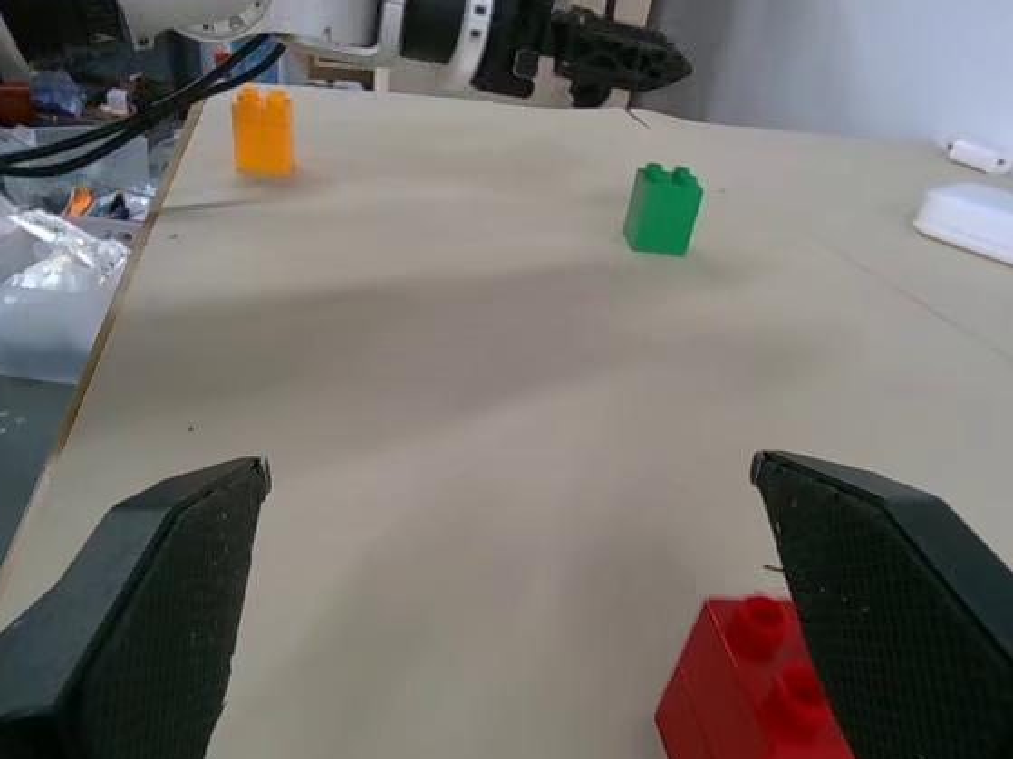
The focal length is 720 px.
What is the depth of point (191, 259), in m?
0.334
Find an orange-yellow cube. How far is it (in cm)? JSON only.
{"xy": [261, 120], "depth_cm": 41.6}
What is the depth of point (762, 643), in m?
0.128
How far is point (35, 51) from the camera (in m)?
0.251
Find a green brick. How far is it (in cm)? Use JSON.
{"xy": [664, 198], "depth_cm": 39.3}
